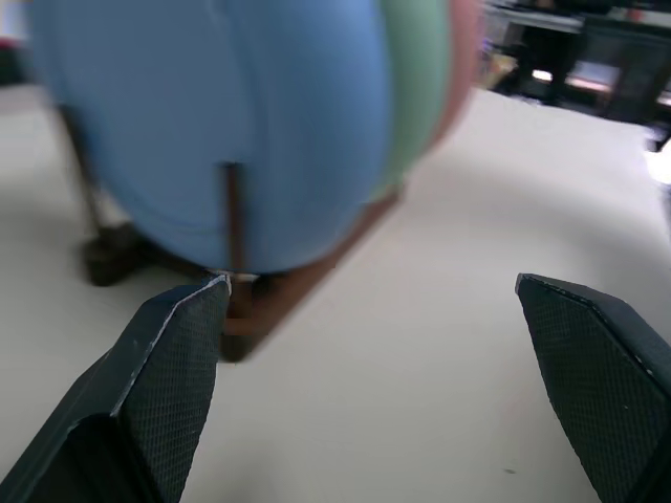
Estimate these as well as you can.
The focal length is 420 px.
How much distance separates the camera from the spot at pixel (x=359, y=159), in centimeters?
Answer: About 15.2 cm from the camera.
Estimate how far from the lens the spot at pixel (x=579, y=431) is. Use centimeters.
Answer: About 7.6 cm.
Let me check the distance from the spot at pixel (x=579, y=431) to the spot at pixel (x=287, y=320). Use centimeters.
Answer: Approximately 16.8 cm.
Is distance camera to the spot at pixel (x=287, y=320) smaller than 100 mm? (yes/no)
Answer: No.
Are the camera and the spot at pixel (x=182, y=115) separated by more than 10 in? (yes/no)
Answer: No.
